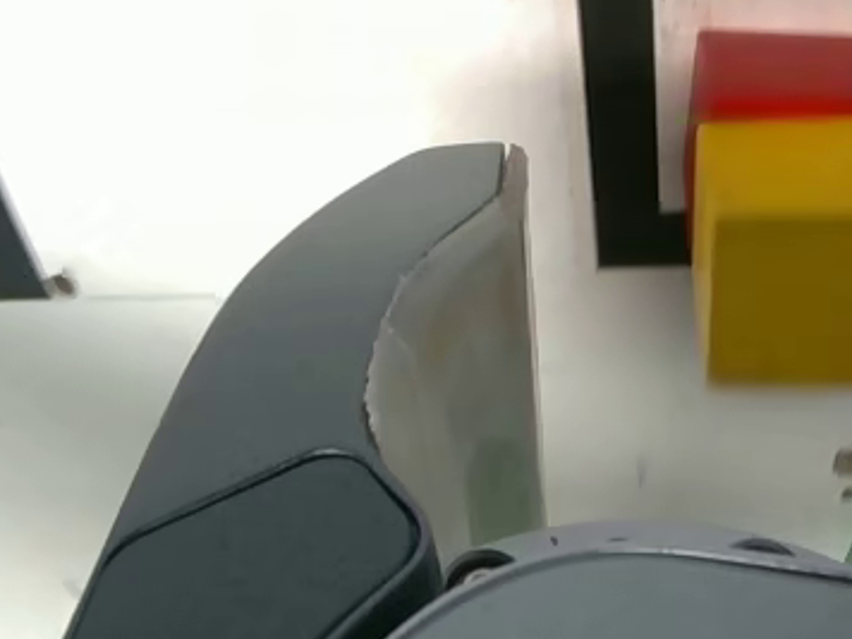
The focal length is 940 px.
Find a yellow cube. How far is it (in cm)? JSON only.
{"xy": [822, 216], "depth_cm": 16.3}
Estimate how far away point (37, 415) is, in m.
0.317
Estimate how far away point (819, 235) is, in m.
0.164
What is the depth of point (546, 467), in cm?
30.7
